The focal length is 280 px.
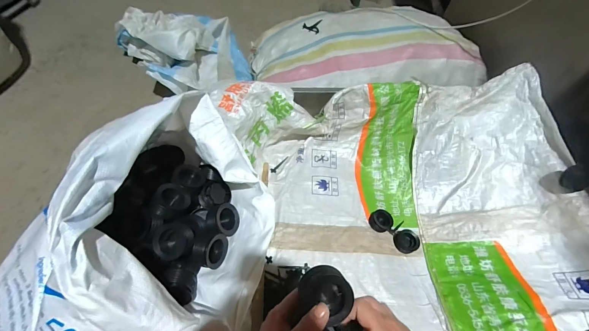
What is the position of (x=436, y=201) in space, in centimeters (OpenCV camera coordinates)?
(41.5, 10.6, 80.7)

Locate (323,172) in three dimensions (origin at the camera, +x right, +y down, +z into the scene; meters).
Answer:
(0.091, 0.021, 0.872)

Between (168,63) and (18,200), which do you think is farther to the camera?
(168,63)

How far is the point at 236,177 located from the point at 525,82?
869 mm

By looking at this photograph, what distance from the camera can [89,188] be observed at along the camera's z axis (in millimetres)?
345

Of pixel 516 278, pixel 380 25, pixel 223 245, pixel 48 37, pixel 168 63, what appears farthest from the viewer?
pixel 48 37

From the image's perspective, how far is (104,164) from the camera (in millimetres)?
354

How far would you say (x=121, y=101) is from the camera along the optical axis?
1.059 metres

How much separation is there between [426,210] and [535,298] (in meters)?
0.296

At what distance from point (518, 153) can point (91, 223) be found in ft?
3.248

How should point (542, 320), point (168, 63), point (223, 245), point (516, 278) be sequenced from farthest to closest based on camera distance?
point (168, 63)
point (516, 278)
point (542, 320)
point (223, 245)

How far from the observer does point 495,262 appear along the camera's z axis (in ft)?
2.257

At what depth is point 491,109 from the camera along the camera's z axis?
817 millimetres

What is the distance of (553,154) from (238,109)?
874mm

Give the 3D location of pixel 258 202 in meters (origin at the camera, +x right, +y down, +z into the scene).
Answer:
(-0.066, 0.068, 0.508)

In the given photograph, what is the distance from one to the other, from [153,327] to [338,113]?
72.8 centimetres

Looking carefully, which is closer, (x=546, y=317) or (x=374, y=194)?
(x=546, y=317)

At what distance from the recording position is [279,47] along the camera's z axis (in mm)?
1041

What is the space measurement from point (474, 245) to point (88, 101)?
1.365 metres

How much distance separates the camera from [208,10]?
63.35 inches

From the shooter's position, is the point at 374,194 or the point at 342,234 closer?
the point at 342,234

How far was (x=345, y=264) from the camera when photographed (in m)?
0.706

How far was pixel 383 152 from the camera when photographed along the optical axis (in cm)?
87.7
